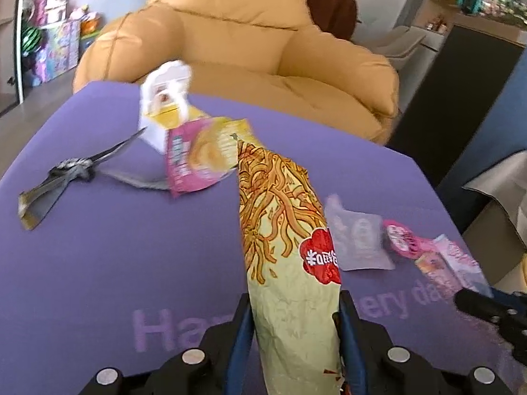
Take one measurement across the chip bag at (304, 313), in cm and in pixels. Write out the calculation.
True span ≈ 3.1 cm
Edges: (255, 325), (338, 305)
Apparent span = √((338 − 255)² + (325 − 305)²) = 85 px
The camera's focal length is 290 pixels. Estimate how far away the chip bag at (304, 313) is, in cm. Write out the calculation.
Depth = focal length × true span ÷ apparent span = 290 × 3.1 ÷ 85 = 10.6 cm
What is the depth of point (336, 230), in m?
0.267
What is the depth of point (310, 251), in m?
0.110
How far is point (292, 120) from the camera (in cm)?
39.2
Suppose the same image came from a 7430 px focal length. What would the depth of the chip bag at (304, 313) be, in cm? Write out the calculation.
Depth = focal length × true span ÷ apparent span = 7430 × 3.1 ÷ 85 = 271.0 cm
